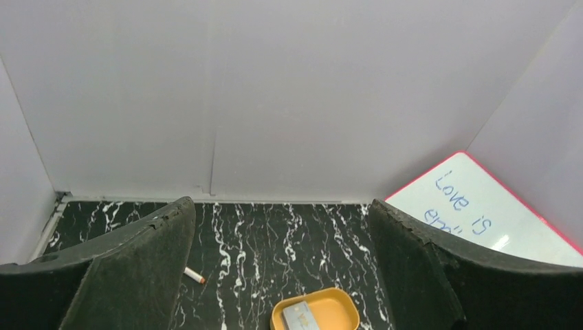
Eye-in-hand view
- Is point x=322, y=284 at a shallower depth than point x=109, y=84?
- Nope.
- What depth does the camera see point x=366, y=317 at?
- Around 68.7 centimeters.
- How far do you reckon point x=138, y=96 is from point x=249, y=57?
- Around 26.2 centimeters.
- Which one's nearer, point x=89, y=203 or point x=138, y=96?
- Point x=138, y=96.
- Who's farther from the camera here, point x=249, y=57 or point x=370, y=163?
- Point x=370, y=163.
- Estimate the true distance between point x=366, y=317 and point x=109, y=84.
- Around 77.4 centimeters.
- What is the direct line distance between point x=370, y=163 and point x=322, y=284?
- Around 39.3 centimeters.
